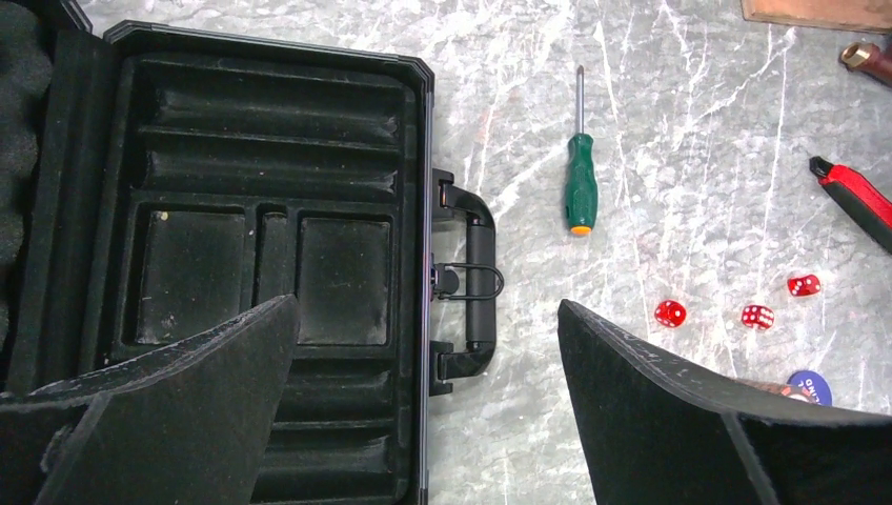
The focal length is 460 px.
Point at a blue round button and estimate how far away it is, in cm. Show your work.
Position in the image: (807, 379)
Edge pixels: (795, 373), (831, 397)
Span in the image = √((831 − 795)² + (397 − 373)²) = 43 px
Physical span ≈ 4.1 cm
Depth = focal length × physical span / span in the image = 460 × 4.1 / 43 = 43.9 cm
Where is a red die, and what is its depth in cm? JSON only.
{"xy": [670, 312], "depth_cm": 38.2}
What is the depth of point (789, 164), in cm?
45.5
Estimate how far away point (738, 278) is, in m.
0.420
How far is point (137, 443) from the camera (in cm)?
7.2
